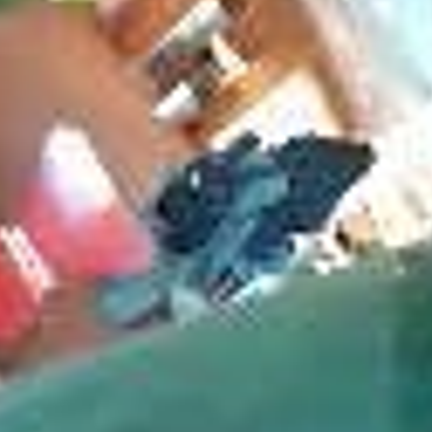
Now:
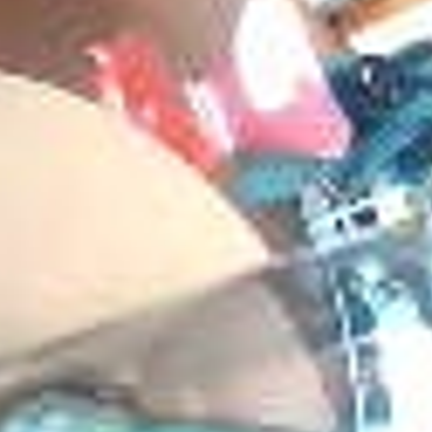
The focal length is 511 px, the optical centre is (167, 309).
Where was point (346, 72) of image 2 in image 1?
[178, 181]
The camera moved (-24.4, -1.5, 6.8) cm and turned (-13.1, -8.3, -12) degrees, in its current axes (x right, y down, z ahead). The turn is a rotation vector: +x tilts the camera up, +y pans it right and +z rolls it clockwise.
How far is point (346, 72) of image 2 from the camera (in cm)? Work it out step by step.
Same point in image 1: (178, 181)
Lens distortion: too large to triangulate
Depth: about 221.6 cm
